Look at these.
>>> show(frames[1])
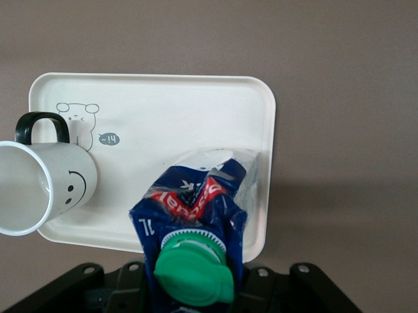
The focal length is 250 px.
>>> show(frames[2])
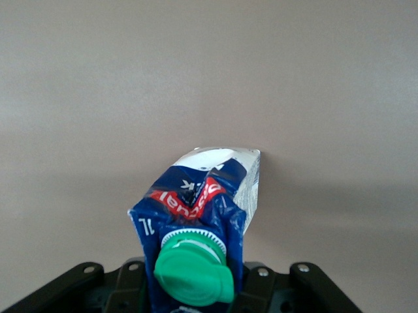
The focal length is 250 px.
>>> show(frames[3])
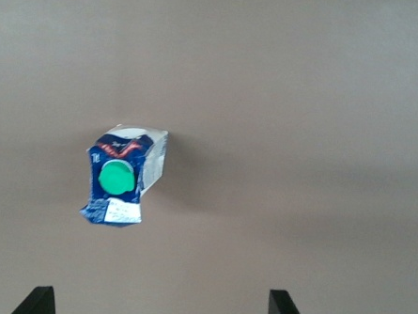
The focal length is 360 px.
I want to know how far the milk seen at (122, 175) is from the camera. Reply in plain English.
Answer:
It's roughly 35.1 cm from the lens.
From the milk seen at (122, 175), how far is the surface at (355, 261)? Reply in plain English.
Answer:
Close to 41.3 cm.
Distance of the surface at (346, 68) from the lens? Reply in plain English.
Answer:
Approximately 51.6 cm.
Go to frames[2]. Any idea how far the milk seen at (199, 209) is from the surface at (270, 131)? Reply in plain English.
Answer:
Straight line: 19.4 cm.
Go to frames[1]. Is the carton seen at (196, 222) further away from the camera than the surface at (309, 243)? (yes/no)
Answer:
no
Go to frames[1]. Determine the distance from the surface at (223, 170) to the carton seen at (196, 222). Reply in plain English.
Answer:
Roughly 4.6 cm in a straight line.
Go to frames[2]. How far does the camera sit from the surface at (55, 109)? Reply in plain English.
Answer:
Somewhere near 34.0 cm.
